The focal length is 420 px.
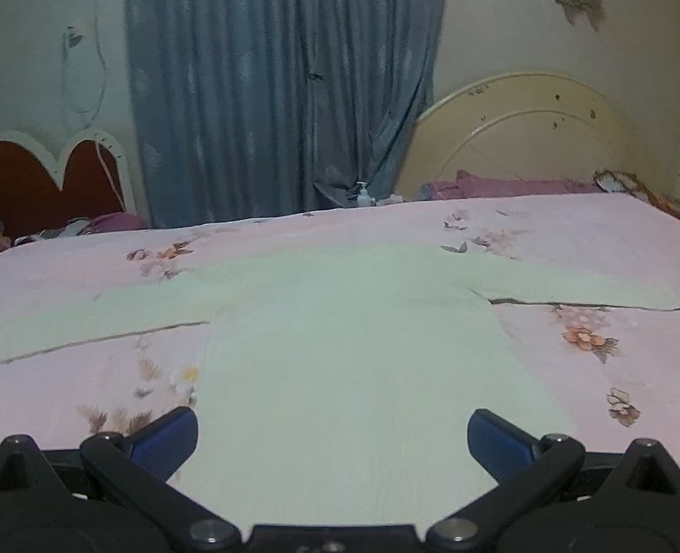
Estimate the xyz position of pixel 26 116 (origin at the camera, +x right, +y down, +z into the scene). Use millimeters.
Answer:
(-1560, -851, 1527)

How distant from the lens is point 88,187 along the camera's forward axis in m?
1.705

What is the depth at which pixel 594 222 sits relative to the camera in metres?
0.801

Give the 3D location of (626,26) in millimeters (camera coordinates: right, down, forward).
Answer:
(1653, -1511, 1648)

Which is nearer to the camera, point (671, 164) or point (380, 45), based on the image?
point (380, 45)

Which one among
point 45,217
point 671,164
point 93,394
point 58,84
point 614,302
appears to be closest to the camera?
point 93,394

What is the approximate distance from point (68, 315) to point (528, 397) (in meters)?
0.637

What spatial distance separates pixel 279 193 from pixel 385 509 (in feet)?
5.576

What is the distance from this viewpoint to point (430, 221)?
79.9 centimetres

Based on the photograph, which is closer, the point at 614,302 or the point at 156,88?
the point at 614,302

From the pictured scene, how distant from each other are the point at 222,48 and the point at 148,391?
1.641m

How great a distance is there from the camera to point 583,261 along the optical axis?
0.643 meters

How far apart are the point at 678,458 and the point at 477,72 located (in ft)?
6.307

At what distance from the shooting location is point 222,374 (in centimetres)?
42.8

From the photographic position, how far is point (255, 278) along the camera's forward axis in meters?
0.618

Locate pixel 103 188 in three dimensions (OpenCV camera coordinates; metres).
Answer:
(-1.126, -0.444, 1.726)

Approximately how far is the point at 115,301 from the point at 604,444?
0.664 m

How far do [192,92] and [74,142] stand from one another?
0.640 m

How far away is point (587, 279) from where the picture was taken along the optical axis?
58.4 cm

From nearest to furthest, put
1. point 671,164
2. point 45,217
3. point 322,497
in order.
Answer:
point 322,497 → point 45,217 → point 671,164

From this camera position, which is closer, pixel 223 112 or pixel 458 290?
pixel 458 290

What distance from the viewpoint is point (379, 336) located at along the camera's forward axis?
1.589 feet

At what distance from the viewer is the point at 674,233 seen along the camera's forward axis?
75.5 cm
